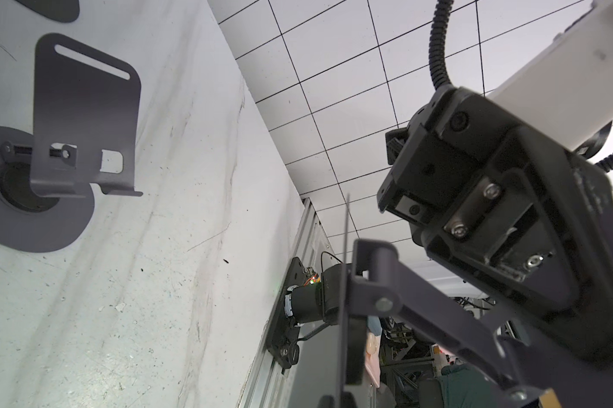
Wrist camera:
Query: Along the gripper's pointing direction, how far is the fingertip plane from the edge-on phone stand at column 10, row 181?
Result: about 134 mm
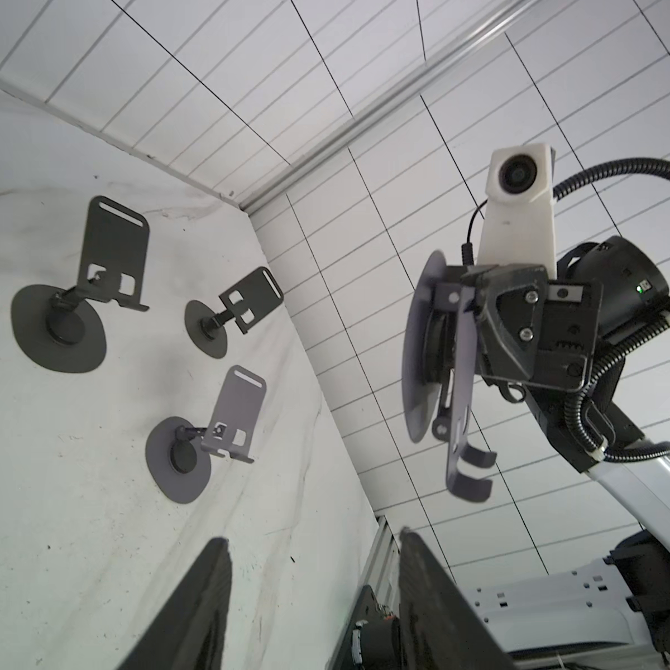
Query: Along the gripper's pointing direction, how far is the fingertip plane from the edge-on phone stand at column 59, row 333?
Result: about 237 mm
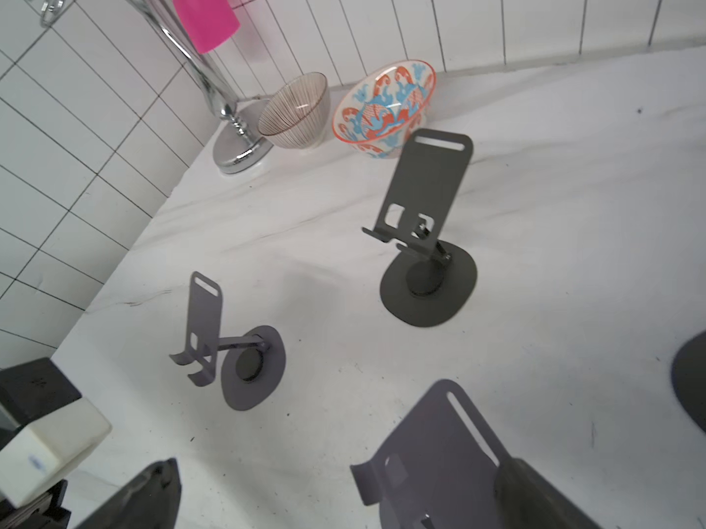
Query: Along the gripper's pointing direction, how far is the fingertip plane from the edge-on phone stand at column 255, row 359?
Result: about 220 mm
